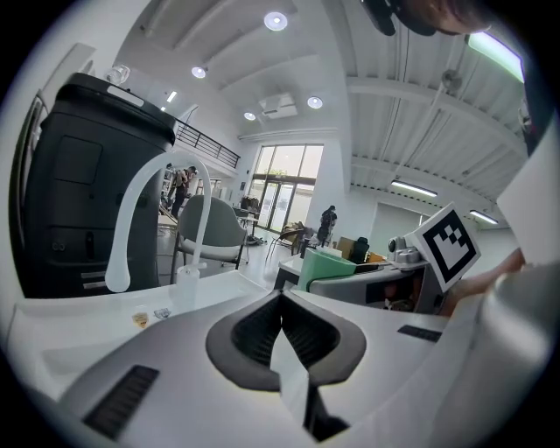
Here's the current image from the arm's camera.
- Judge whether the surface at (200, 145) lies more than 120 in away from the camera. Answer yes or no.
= yes
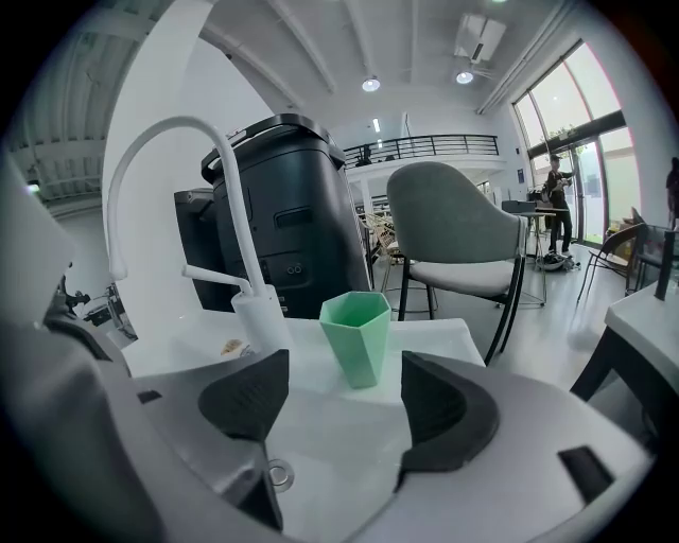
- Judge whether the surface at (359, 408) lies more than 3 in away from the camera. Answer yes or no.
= yes
